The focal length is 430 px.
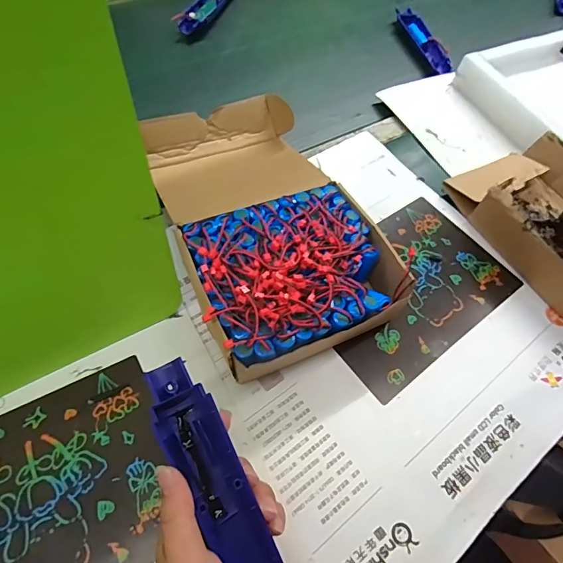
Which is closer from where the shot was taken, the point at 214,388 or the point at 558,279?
the point at 214,388

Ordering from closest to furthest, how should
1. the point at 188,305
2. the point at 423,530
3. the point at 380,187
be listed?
the point at 423,530
the point at 188,305
the point at 380,187

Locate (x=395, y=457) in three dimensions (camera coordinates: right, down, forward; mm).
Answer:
(90, 138, 339)

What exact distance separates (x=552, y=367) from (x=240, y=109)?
417 millimetres

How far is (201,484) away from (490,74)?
0.581 meters

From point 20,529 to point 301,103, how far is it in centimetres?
52.8

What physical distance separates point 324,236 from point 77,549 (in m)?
0.291

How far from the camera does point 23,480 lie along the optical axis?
30.4 cm

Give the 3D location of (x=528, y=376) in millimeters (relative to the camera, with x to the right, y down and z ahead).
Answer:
(223, 85, 388)

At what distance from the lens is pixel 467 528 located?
314mm

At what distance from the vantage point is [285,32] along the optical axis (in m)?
0.675

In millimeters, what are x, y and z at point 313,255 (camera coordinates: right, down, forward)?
(26, -21, 359)

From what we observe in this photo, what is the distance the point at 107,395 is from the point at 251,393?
0.114 metres

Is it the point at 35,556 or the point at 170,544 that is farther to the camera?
the point at 35,556

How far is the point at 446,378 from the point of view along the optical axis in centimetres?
37.9

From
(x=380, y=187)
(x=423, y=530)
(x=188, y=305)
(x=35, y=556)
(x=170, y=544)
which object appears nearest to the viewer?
(x=170, y=544)

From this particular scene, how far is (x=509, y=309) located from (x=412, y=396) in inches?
5.75

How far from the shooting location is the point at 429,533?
31.0 cm

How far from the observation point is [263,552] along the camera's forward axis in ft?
0.850

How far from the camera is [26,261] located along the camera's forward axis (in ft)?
1.880

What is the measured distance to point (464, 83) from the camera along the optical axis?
59.1 cm

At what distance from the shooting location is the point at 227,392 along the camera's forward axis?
35.6cm
